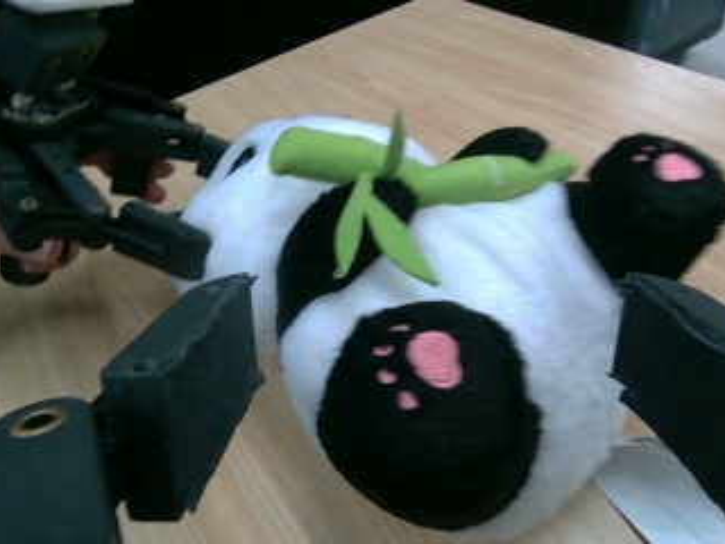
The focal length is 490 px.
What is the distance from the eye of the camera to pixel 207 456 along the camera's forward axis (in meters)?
0.075

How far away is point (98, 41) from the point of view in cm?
22.2

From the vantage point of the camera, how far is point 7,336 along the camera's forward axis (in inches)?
12.31

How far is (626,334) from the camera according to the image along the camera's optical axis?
9.0 centimetres

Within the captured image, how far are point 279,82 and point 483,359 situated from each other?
45.0 centimetres

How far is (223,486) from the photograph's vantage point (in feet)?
0.738

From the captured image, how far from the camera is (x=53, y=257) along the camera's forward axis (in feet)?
0.816

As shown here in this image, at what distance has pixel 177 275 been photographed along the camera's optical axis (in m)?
0.219

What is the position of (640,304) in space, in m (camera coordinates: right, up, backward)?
(0.050, -0.006, -0.086)

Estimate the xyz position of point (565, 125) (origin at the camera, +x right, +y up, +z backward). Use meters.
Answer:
(0.157, 0.113, -0.371)

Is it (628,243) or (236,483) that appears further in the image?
(236,483)

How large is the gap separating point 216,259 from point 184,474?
0.149 m

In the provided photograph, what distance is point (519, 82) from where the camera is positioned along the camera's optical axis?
425 mm

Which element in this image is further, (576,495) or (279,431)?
(279,431)

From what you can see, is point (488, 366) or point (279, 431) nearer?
point (488, 366)

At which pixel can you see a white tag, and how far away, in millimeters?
(667,486), 191 millimeters

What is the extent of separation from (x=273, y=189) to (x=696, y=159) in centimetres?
15.0

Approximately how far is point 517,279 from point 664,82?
36.0 cm
